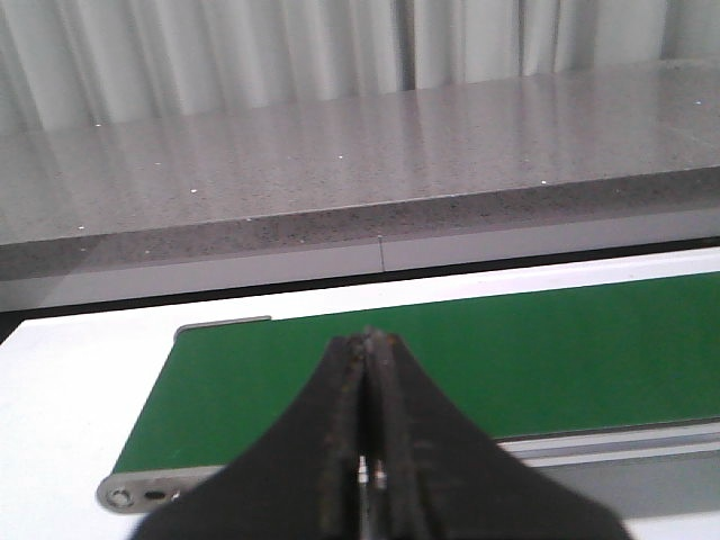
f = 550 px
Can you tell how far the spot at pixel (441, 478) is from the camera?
62 millimeters

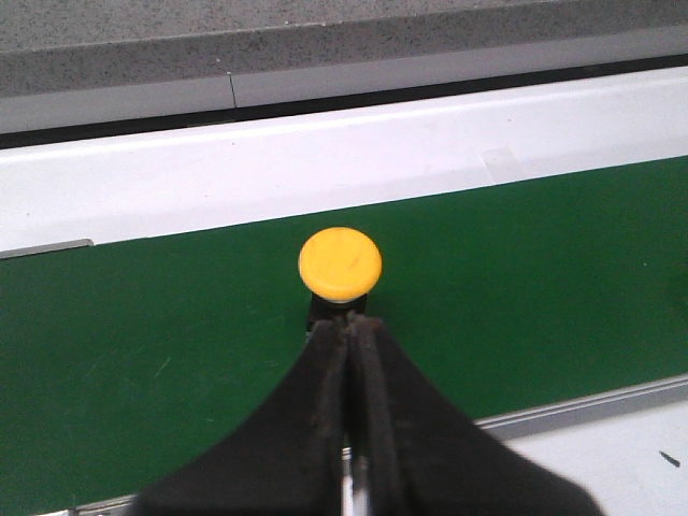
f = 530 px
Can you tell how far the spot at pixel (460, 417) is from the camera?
73 millimeters

